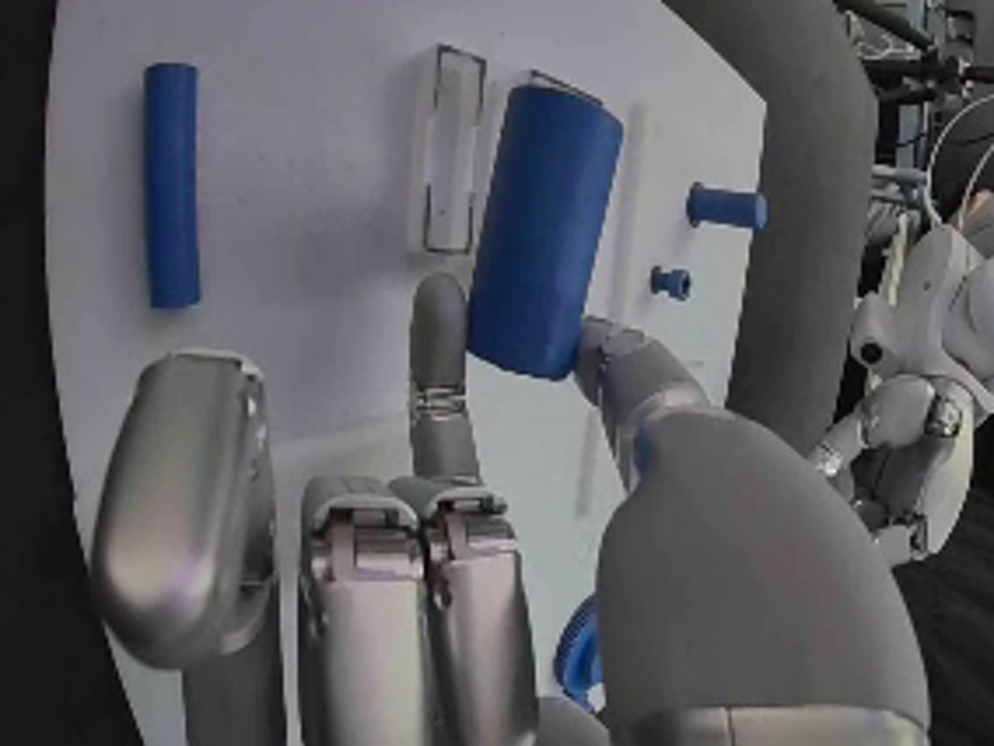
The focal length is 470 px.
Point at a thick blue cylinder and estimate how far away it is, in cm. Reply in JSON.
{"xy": [544, 229], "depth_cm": 11.4}
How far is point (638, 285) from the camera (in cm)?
23.3
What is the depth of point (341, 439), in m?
0.16
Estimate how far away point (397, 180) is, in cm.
14.7
